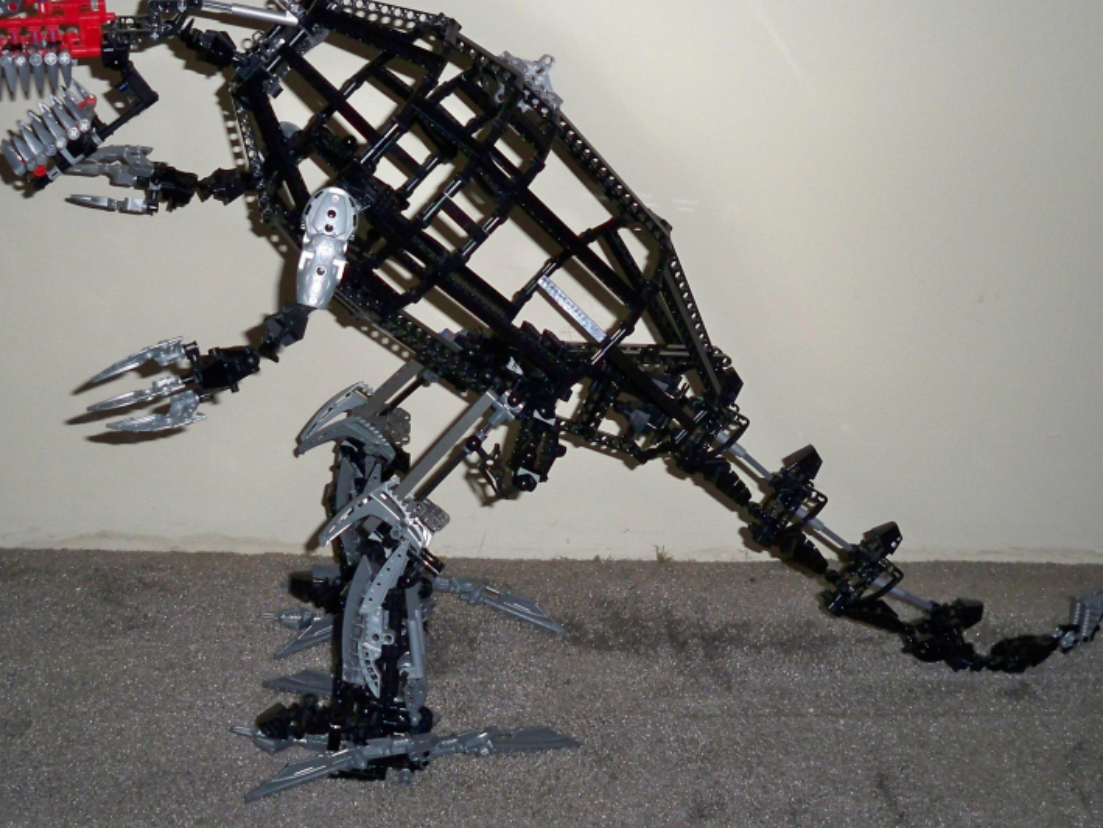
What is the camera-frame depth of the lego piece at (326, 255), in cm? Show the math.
Opposite edges: (335, 186), (317, 309)
Real size parallel to the image plane ≈ 6.9 cm
Size in the image = √((335 - 317)² + (309 - 186)²) = 124 px
Focal length ≈ 1610 px
Distance = focal length × real size / size in the image = 1610 × 6.9 / 124 = 89.6 cm
